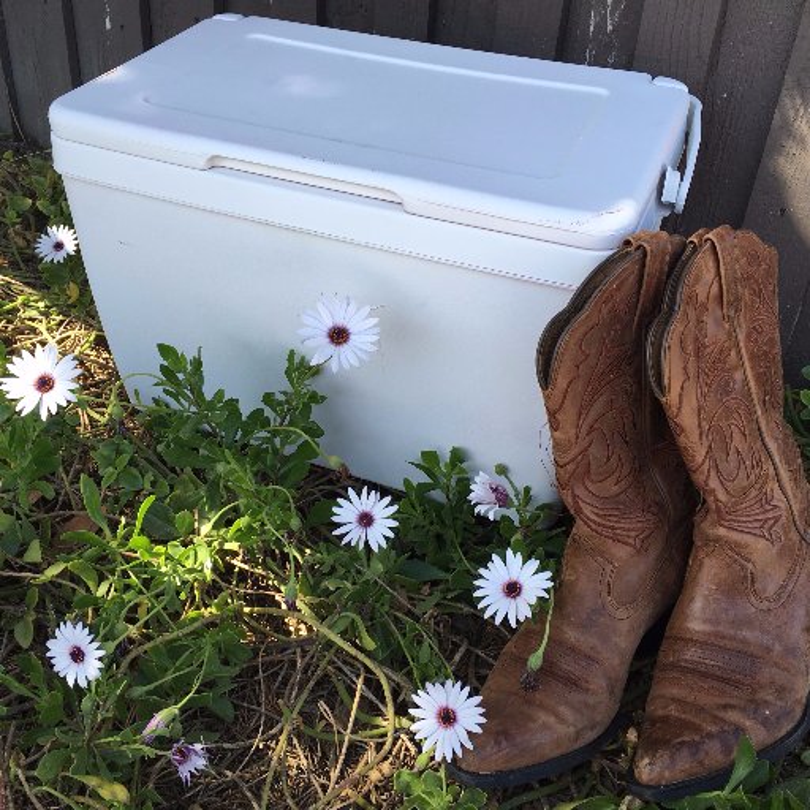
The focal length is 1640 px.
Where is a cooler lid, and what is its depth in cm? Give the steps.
Position in the image: (397, 124)
Opposite edges: (65, 95), (677, 152)
Apparent size = √((677 − 65)² + (152 − 95)²) = 615 px
Actual size ≈ 54.5 cm
Distance from the camera = focal length × actual size / apparent size = 1640 × 54.5 / 615 = 145.3 cm
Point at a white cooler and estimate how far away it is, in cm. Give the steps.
Position in the image: (364, 219)
Opposite edges: (70, 195), (677, 209)
Apparent size = √((677 − 70)² + (209 − 195)²) = 607 px
Actual size ≈ 54.1 cm
Distance from the camera = focal length × actual size / apparent size = 1640 × 54.1 / 607 = 146.2 cm
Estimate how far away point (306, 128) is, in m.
1.443
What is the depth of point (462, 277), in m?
1.402
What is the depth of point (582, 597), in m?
1.438
